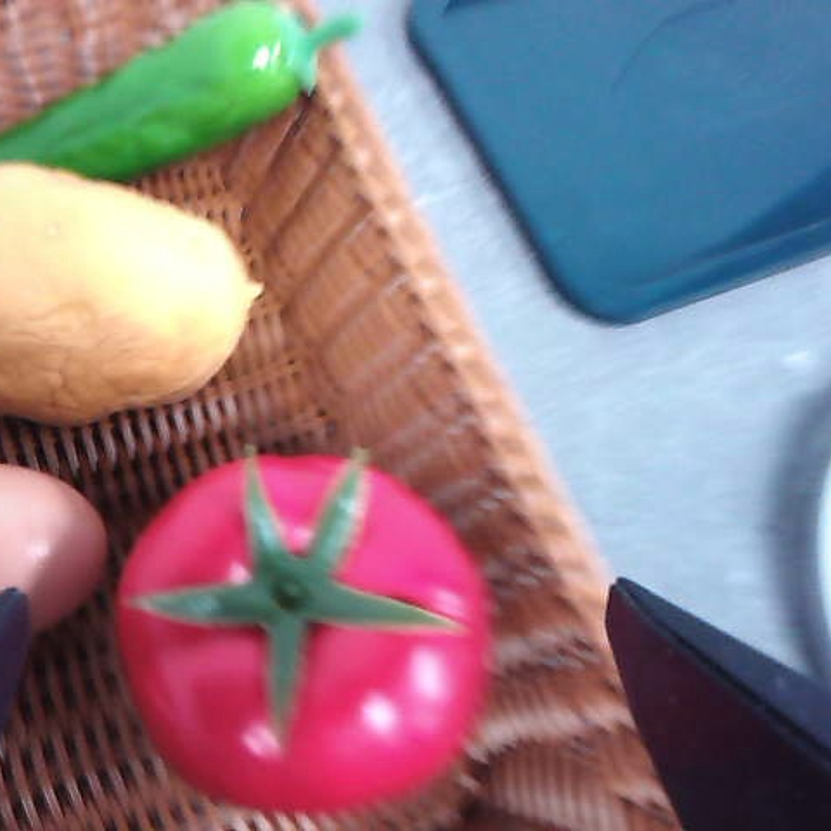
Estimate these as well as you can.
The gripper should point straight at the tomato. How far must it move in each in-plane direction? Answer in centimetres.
0.4 centimeters left, 2.3 centimeters down
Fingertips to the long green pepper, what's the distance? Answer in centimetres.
around 17.1 centimeters
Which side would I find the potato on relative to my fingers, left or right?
left
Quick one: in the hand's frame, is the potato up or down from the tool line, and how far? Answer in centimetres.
3.4 centimeters up
